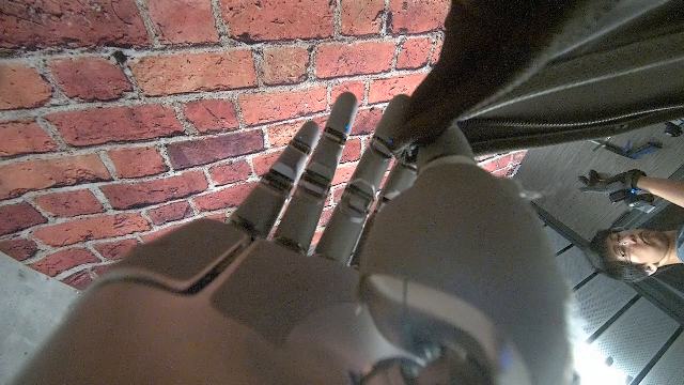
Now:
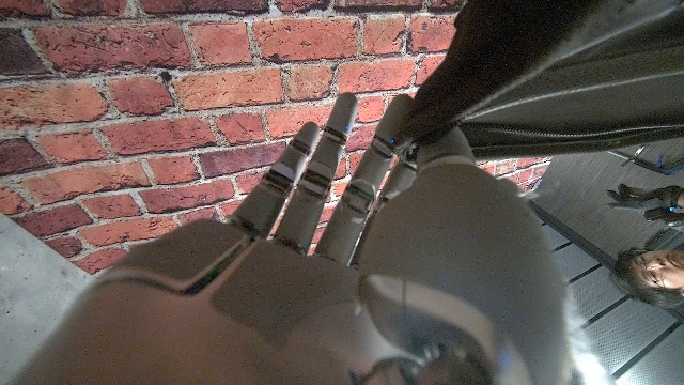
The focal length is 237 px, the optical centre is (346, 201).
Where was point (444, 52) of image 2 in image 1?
[426, 36]
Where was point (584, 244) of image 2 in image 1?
[557, 226]
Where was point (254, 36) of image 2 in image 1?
[221, 12]
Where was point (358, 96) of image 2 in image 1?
[338, 81]
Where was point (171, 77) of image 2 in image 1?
[126, 58]
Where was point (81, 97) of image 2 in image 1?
[18, 80]
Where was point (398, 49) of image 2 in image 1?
[377, 30]
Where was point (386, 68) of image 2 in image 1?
[365, 51]
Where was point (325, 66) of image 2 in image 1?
[301, 47]
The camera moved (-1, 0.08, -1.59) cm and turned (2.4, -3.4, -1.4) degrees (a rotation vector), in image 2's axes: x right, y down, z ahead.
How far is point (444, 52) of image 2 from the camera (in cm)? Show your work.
Same point in image 1: (426, 36)
Lens distortion: small, but non-square pixels can throw off triangulation
Estimated depth ≈ 53.3 cm
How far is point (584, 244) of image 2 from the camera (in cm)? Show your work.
Same point in image 1: (557, 226)
Lens distortion: small
With the camera's turn undone = (557, 226) rotated by (-2.4, 3.4, 1.4) degrees = (584, 244)
Shift in x = 584 − 584 = 0 px, too small to triangulate
Estimated depth ≈ 175.5 cm
